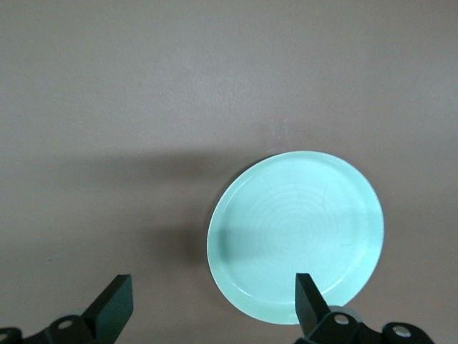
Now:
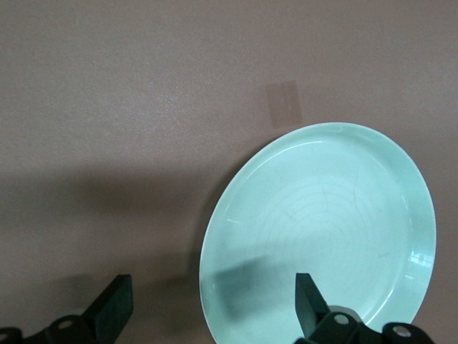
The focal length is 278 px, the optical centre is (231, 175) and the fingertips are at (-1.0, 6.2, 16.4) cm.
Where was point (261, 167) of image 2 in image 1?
[255, 175]
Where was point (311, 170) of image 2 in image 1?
[291, 180]
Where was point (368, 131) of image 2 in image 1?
[335, 159]
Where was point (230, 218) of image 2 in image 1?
[230, 207]
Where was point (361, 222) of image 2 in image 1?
[327, 219]
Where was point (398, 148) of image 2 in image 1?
[358, 173]
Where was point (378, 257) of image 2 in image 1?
[340, 246]
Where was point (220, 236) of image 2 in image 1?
[222, 217]
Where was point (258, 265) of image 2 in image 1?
[248, 239]
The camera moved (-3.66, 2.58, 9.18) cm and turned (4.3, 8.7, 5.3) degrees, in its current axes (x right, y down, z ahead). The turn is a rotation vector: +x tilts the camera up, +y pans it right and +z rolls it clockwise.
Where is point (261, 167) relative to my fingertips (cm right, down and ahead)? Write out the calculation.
Match in image 1: (255, 175)
Lens distortion: small
Corrected for the turn = (255, 175) rotated by (-4.3, -8.7, -5.3) degrees = (214, 196)
Parallax in x = 214 - 261 = -47 px
Pixels from centre = 214 - 231 = -17 px
Depth = (focal length * move right - pixels from centre * move ahead) / parallax = (278 * (-3.66) - (-17) * 9.18) / (-47) = (-1017.48 - (-156.06)) / (-47) = -861.42 / (-47) = 18.3 cm
Right of the camera = (x - centre x) * depth / focal length = (261 - 231) * 18.3 / 278 = 2.0 cm
Down from the camera = (y - centre y) * depth / focal length = (167 - 175) * 18.3 / 278 = -0.5 cm
From the fingertips = (right, down, depth) - fingertips = (2.0, -0.5, 18.3) - (-1.0, 6.2, 16.4) = (3.0, -6.7, 1.9) cm
If I closed now, would that point be between the fingertips? no
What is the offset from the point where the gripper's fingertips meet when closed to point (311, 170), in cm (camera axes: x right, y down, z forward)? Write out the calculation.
Match in image 1: (291, 180)
Lens distortion: small
Corrected for the turn = (291, 180) rotated by (-4.3, -8.7, -5.3) degrees = (249, 197)
Parallax in x = 249 - 311 = -62 px
Pixels from centre = 249 - 231 = 18 px
Depth = (focal length * move right - pixels from centre * move ahead) / parallax = (278 * (-3.66) - 18 * 9.18) / (-62) = (-1017.48 - 165.24) / (-62) = -1182.72 / (-62) = 19.1 cm
Right of the camera = (x - centre x) * depth / focal length = (311 - 231) * 19.1 / 278 = 5.5 cm
Down from the camera = (y - centre y) * depth / focal length = (170 - 175) * 19.1 / 278 = -0.3 cm
From the fingertips = (right, down, depth) - fingertips = (5.5, -0.3, 19.1) - (-1.0, 6.2, 16.4) = (6.5, -6.5, 2.7) cm
If I closed now, would that point be between the fingertips? no
